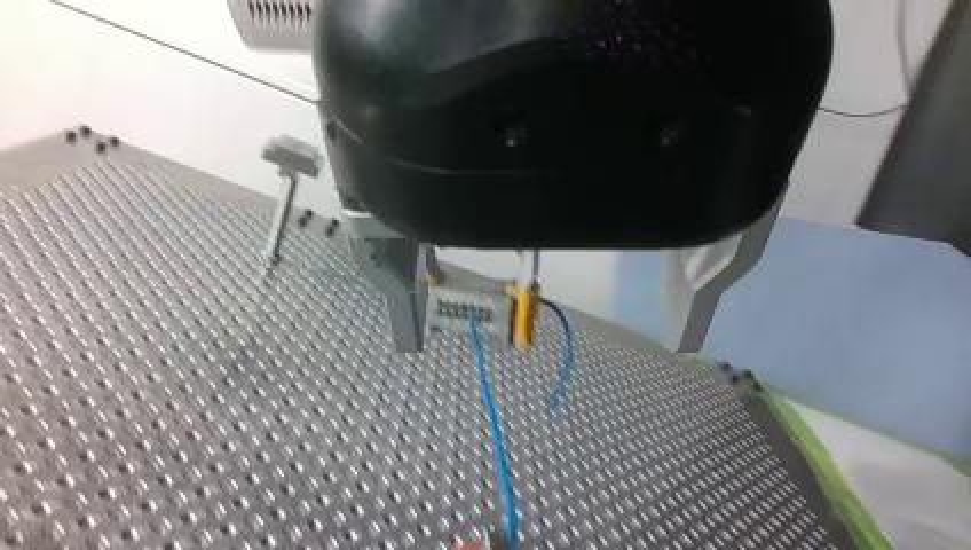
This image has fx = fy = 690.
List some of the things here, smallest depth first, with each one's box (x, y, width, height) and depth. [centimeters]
- yellow connector: [506, 284, 32, 64], 33.4 cm
- gray terminal block connector: [426, 284, 87, 57], 33.9 cm
- blue wire: [540, 298, 35, 112], 63.2 cm

